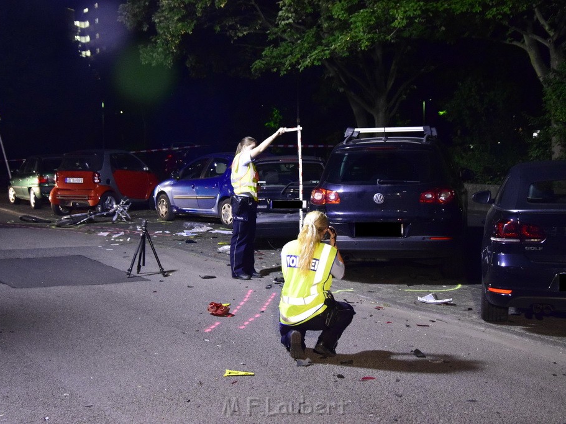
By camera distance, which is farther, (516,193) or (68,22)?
(68,22)

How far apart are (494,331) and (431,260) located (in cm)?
399

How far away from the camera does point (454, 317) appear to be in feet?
23.9

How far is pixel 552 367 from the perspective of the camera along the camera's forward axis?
5.74m

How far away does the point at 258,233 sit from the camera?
1121 centimetres

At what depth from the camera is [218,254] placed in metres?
11.7

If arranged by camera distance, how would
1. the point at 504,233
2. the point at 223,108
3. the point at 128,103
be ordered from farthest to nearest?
the point at 128,103 → the point at 223,108 → the point at 504,233

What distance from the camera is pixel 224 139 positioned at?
40.9 metres

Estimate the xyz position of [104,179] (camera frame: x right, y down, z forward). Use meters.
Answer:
(-4.20, -0.77, 17.71)

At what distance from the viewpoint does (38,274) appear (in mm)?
9887

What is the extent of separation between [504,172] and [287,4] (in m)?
7.89

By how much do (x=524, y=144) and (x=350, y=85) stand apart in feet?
24.4

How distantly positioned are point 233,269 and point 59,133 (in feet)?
161

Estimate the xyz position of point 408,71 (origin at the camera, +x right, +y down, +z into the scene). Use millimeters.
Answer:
(4521, -5081, 27135)

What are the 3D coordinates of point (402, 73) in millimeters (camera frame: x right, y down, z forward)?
(4362, -5066, 27541)

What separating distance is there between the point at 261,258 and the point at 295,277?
5672mm

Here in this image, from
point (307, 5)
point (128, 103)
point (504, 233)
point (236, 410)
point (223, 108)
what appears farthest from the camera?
point (128, 103)

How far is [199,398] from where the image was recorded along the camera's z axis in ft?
16.3

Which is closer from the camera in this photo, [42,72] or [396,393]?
[396,393]

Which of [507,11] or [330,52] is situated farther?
[330,52]

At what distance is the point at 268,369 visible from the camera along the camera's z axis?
5.63 m

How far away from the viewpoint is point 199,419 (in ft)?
15.1

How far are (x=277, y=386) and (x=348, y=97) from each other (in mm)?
23410
